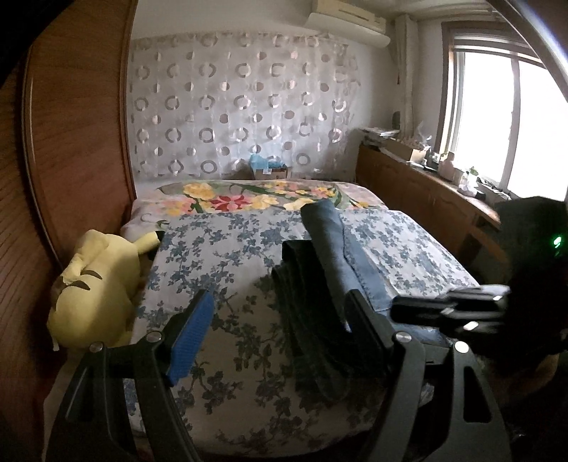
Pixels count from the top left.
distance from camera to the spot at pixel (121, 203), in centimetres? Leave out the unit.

94.7

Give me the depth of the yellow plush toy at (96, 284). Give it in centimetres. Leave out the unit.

37.6

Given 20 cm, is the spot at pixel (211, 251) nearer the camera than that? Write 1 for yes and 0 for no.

0

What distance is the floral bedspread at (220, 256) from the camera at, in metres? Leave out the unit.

0.404

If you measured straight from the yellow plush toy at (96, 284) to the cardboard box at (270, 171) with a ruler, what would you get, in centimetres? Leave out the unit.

181.5

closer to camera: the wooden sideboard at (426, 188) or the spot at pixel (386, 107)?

wooden sideboard at (426, 188)

